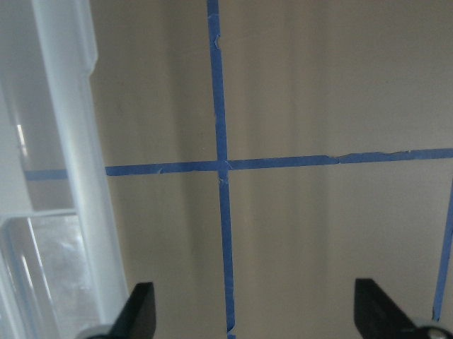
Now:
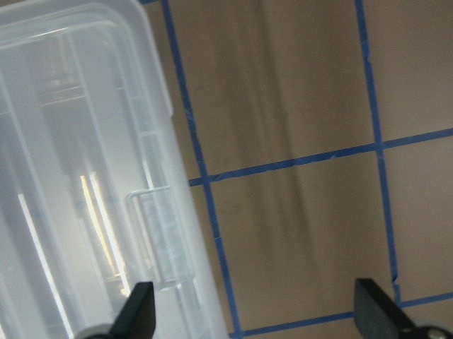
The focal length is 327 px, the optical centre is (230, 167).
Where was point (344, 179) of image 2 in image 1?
[173, 202]
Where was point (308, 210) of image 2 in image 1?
[122, 235]
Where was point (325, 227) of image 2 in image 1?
[145, 259]
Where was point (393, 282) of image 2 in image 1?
[228, 332]
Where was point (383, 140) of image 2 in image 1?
[228, 158]
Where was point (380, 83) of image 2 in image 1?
[231, 81]
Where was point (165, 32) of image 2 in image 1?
out of view
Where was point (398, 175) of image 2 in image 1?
[245, 206]
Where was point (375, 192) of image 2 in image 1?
[213, 224]
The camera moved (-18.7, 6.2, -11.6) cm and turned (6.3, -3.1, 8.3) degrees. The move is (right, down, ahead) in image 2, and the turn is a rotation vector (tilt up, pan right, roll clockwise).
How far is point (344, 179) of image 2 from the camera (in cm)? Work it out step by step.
Match in image 1: (173, 202)
Lens distortion: small
With the camera's turn undone = (173, 202) rotated by (-6.3, 3.1, -8.3) degrees = (198, 245)
Shift in x = 198 - 344 = -146 px
Pixels from centre = 198 - 230 = -32 px
Depth = (focal length * move right - pixels from centre * move ahead) / shift = (327 * (-18.7) - (-32) * (-11.6)) / (-146) = (-6114.9 - 371.2) / (-146) = -6486.1 / (-146) = 44.4 cm
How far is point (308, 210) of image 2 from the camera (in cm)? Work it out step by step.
Match in image 1: (122, 235)
Lens distortion: small
With the camera's turn undone = (122, 235) rotated by (-6.3, 3.1, -8.3) degrees = (152, 286)
Shift in x = 152 - 308 = -156 px
Pixels from centre = 152 - 230 = -78 px
Depth = (focal length * move right - pixels from centre * move ahead) / shift = (327 * (-18.7) - (-78) * (-11.6)) / (-156) = (-6114.9 - 904.8) / (-156) = -7019.7 / (-156) = 45.0 cm
